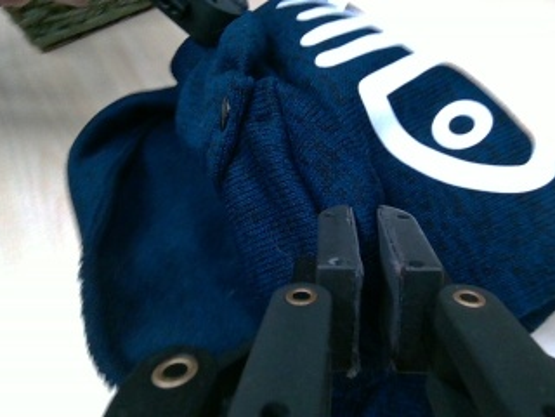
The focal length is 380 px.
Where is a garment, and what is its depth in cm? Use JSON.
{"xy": [309, 119], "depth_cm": 11.5}
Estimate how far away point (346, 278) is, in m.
0.071
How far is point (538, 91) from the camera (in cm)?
21.5
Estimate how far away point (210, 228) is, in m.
0.162
